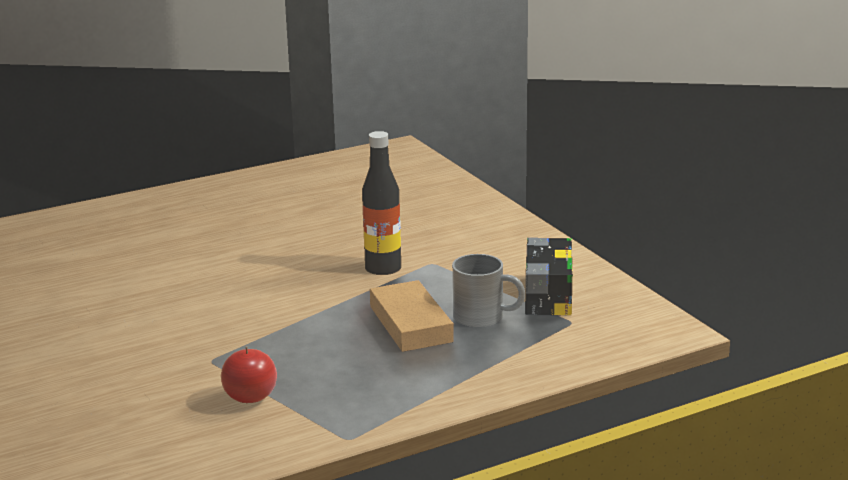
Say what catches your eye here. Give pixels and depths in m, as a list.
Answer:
- box (411, 315): 2.047 m
- bottle (381, 211): 2.201 m

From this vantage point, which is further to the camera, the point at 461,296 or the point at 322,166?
the point at 322,166

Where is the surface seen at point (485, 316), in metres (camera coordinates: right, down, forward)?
(0.092, 0.114, 2.073)

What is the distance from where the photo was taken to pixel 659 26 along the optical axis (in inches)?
205.13

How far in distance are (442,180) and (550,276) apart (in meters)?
0.581

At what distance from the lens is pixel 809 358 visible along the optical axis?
334.8 cm

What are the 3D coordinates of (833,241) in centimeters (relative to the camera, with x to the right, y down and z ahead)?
(116.7, 0.4, 395.5)

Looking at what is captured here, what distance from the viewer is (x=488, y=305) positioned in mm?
2067

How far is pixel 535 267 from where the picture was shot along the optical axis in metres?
2.101

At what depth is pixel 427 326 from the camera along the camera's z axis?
6.609ft

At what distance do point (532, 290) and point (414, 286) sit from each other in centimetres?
18.3

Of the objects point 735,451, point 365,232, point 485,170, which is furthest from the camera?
point 485,170

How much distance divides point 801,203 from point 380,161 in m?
2.362

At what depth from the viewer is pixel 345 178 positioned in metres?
2.634

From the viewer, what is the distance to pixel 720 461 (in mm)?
1618

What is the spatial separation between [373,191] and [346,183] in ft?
1.394

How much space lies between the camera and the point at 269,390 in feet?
6.149

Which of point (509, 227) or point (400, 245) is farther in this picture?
point (509, 227)
